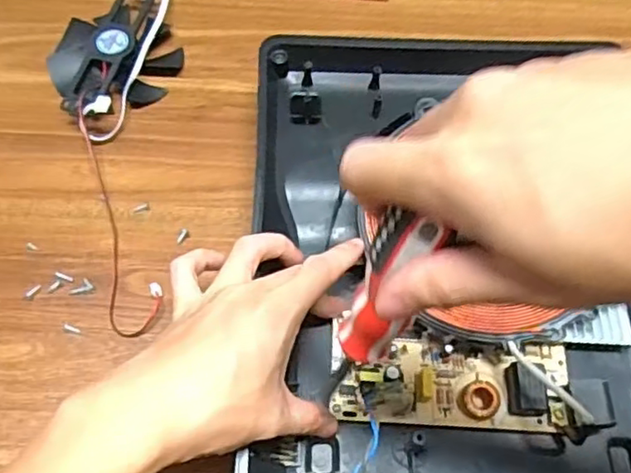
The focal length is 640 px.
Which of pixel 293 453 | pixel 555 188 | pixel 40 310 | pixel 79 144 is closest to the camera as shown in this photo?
pixel 555 188

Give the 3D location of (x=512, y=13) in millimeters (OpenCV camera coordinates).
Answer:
(174, -197, 582)

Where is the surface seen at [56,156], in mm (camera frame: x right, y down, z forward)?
(-197, -60, 489)

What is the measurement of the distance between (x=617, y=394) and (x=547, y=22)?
1.108 feet

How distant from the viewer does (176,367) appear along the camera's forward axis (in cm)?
30.1

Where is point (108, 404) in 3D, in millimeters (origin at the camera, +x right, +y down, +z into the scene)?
(-94, 76, 286)

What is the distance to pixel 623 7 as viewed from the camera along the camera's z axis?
58.7 centimetres

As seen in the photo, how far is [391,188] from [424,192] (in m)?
0.01

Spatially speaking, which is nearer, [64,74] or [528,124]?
[528,124]

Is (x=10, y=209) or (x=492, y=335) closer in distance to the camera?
(x=492, y=335)

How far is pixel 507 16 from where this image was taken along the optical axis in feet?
1.91

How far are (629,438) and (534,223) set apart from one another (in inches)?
11.19

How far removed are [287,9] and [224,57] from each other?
0.08m

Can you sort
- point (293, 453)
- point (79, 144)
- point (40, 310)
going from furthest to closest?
point (79, 144) > point (40, 310) > point (293, 453)

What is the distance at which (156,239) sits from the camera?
45.7 cm

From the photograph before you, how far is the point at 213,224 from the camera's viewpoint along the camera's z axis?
0.47 metres

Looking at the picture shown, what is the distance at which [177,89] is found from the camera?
52.8cm

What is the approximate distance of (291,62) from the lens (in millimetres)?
490

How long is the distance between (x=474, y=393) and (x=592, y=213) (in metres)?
0.24

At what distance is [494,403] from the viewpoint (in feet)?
1.23

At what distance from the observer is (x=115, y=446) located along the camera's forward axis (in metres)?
0.28

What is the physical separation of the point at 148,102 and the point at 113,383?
0.29 metres

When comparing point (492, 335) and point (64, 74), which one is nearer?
point (492, 335)
